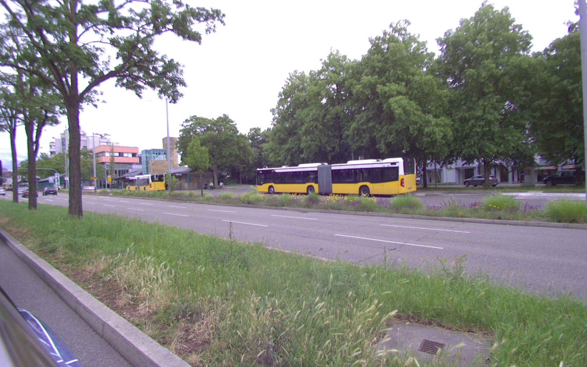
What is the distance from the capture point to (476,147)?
2555 cm

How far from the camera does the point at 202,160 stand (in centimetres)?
2807

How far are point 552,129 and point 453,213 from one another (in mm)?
22102

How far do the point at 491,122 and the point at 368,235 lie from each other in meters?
21.7

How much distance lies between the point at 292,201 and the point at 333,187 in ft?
29.6

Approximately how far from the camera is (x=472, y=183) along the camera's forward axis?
43.1 m

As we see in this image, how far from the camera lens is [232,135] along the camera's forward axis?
49.0 meters

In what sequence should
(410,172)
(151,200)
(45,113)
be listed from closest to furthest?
(45,113) < (410,172) < (151,200)

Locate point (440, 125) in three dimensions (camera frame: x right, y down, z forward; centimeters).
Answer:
(1151, -445, 2420)

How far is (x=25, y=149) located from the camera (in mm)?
16708

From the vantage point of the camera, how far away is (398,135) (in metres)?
25.9

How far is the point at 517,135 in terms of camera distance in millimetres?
24603

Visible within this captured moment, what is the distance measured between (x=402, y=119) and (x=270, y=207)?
13.7m

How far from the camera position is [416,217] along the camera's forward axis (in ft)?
44.2

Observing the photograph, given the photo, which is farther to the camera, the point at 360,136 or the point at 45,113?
the point at 360,136

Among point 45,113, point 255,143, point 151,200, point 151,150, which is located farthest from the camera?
point 255,143

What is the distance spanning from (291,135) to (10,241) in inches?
1300

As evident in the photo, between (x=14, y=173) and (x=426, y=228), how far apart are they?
1133 inches

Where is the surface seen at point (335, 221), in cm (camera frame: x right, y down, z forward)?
(171, 153, 1264)

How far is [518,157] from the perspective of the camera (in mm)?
27638

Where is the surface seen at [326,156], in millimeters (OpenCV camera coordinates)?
(3744, -2978, 34446)

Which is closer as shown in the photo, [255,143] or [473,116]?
[473,116]

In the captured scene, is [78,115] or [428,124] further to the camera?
[428,124]
